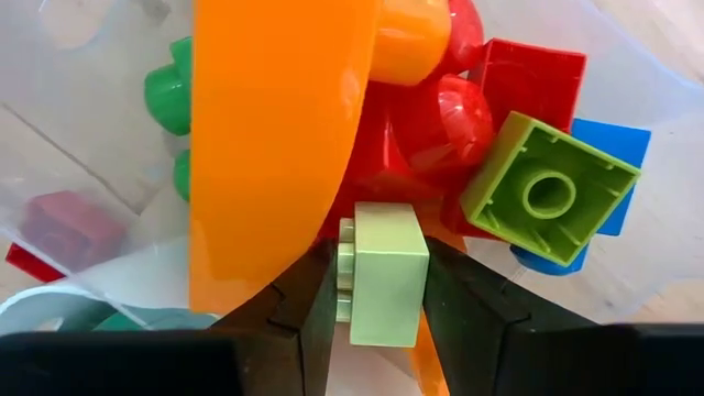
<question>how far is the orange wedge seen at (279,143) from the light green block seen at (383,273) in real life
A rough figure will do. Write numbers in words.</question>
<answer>Four centimetres.</answer>
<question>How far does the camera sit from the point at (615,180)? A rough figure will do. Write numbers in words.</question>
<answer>Nine centimetres.</answer>
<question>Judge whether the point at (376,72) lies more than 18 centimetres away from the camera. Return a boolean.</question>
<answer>False</answer>
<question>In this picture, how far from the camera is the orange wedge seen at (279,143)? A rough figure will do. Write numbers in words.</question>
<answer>Eight centimetres.</answer>
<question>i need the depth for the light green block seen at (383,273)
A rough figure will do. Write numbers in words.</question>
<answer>Nine centimetres.</answer>
